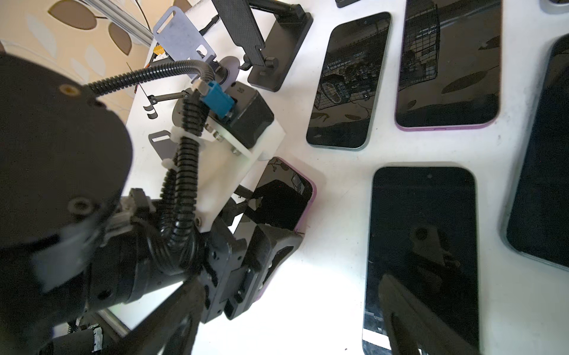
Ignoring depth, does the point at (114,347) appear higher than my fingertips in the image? no
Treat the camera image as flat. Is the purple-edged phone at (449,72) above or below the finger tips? above
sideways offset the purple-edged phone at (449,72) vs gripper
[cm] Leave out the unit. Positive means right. 13.8
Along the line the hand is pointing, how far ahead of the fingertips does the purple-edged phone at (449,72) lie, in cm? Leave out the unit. 12.7
